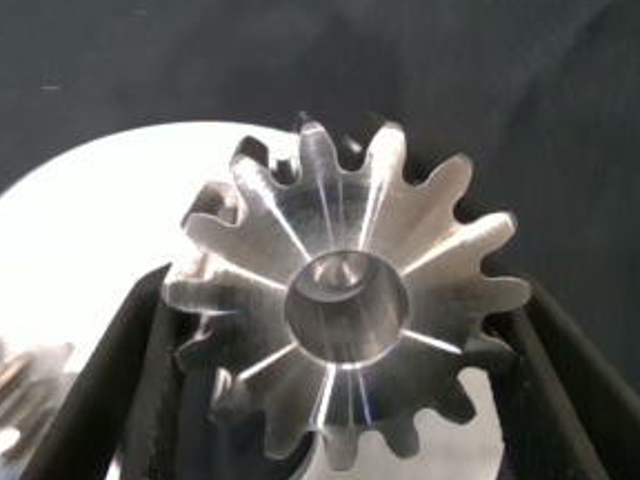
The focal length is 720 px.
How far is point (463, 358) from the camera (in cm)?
9.9
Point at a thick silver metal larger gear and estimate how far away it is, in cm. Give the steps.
Pixel: (325, 352)
Edge pixels: (185, 220), (495, 366)
Size in pixels = sqrt((495 - 185)^2 + (366 - 220)^2) = 343 px
Physical size ≈ 4.6 cm
Distance = focal length * physical size / size in pixels = 720 * 4.6 / 343 = 9.7 cm
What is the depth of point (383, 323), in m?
0.098
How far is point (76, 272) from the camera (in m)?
0.152
